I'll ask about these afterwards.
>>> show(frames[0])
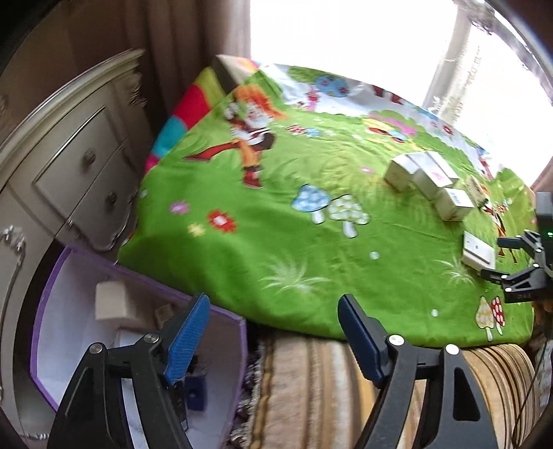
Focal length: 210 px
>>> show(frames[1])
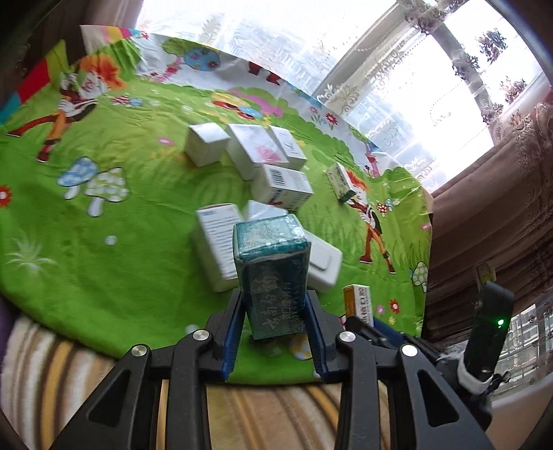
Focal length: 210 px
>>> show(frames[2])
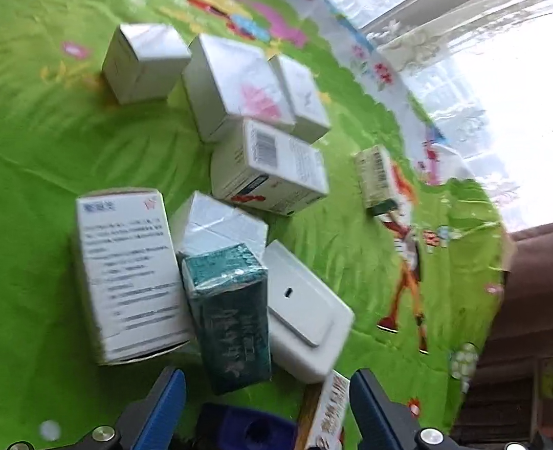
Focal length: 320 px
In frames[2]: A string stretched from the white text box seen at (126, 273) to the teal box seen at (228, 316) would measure 44 mm.
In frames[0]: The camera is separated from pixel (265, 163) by 303 mm.
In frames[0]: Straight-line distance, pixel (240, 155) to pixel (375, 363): 310 mm.
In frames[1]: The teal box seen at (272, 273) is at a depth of 87 mm.
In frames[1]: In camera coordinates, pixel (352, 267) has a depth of 311 mm.
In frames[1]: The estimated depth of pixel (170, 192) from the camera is 215 mm.
